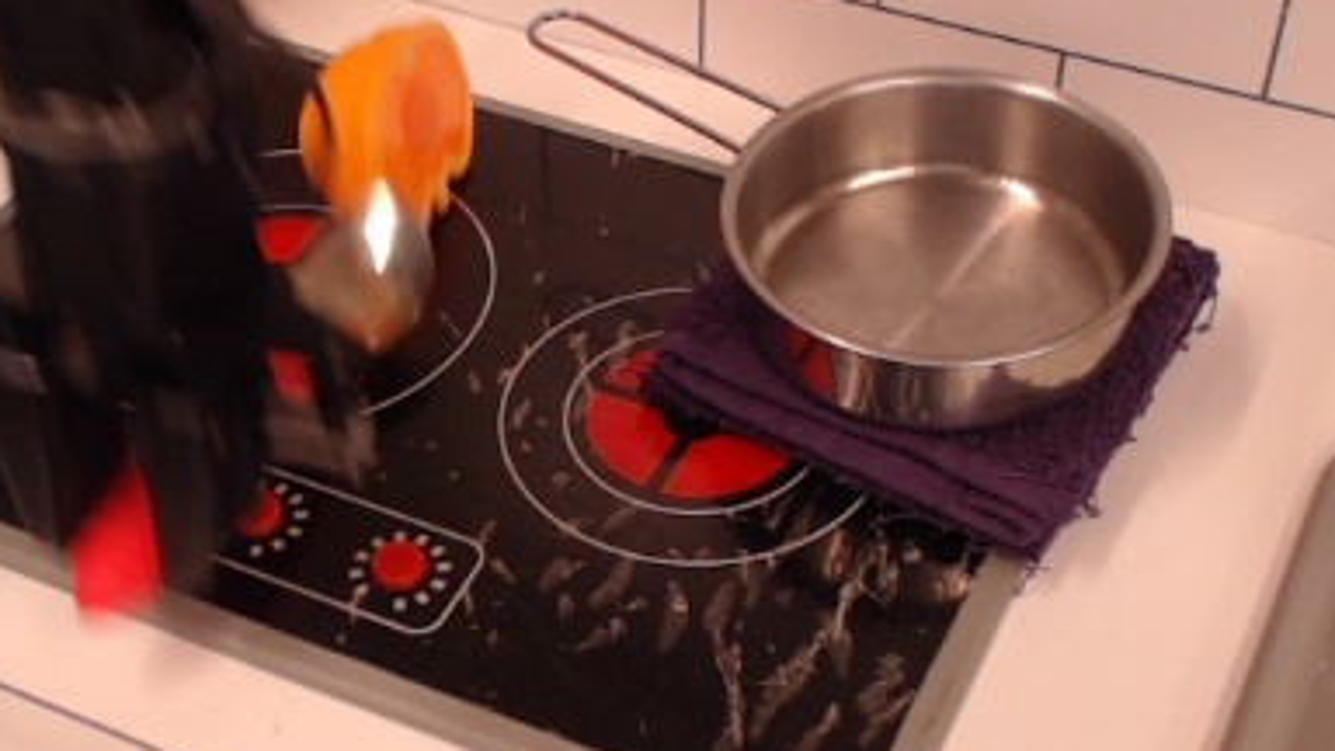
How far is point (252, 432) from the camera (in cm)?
40.8
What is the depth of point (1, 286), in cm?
40.2
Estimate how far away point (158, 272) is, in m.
0.387
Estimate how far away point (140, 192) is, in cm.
37.4
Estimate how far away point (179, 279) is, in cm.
39.6
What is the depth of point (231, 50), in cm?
39.2
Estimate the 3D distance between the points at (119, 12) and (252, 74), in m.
0.051
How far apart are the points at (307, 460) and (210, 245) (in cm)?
4.5
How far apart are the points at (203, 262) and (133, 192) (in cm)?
3.2
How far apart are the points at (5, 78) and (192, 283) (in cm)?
5.5
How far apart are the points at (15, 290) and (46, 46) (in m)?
0.059
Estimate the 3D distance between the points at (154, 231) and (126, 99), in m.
0.028
